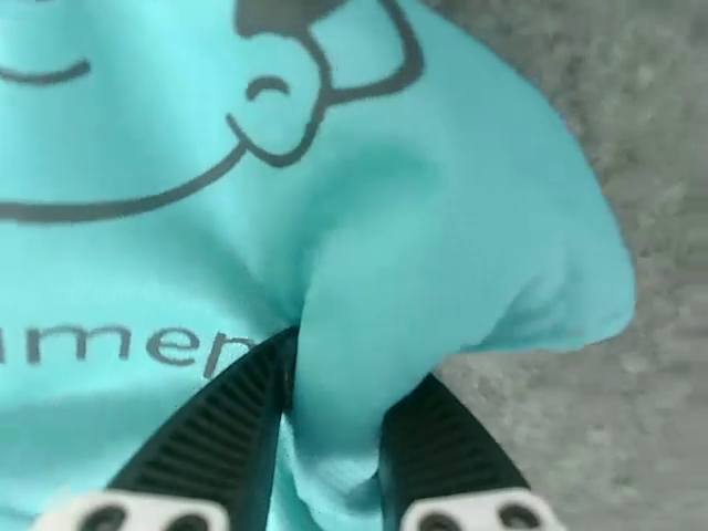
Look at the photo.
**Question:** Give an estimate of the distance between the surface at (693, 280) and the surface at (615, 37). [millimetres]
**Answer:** 62 mm

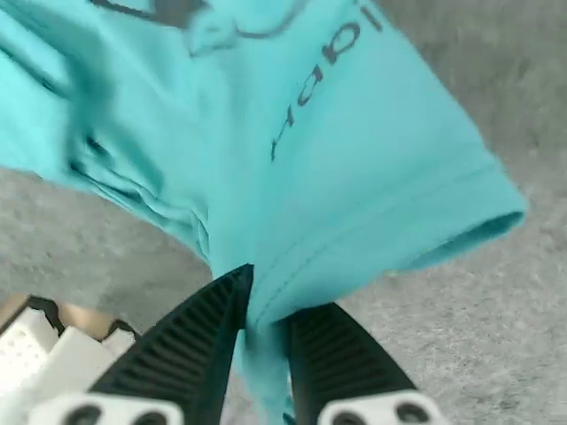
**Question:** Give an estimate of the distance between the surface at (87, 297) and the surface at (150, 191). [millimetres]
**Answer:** 99 mm

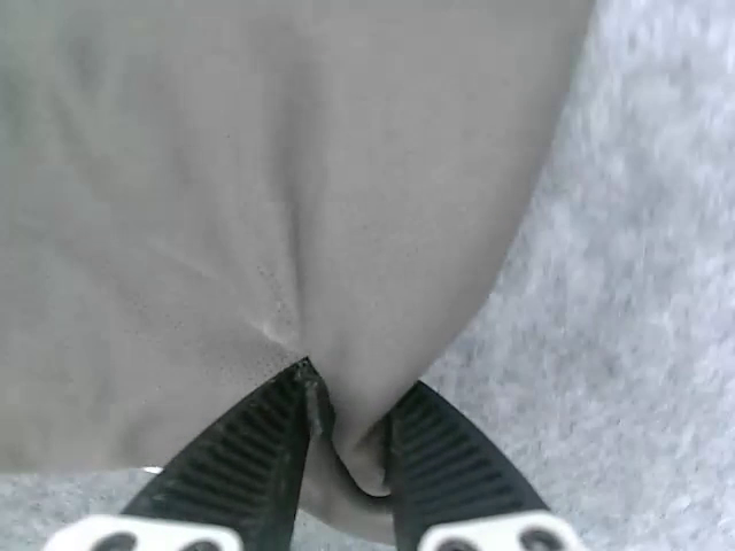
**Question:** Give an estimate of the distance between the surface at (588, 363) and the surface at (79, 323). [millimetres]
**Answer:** 156 mm

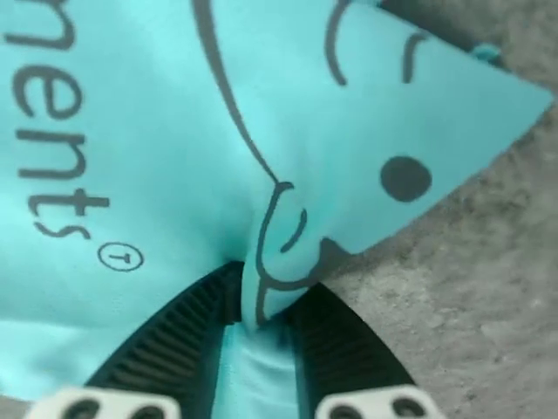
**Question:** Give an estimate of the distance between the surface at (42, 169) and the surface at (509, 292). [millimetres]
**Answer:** 142 mm

